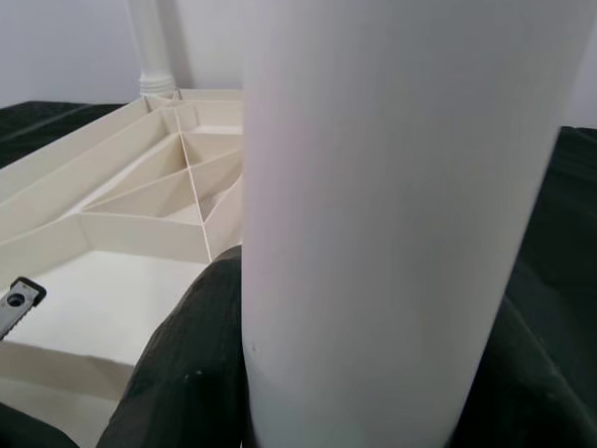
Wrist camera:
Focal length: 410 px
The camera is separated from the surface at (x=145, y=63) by 54.8 cm.
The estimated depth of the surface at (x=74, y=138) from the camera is 43.7 cm.
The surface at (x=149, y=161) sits 42.1 cm from the camera.
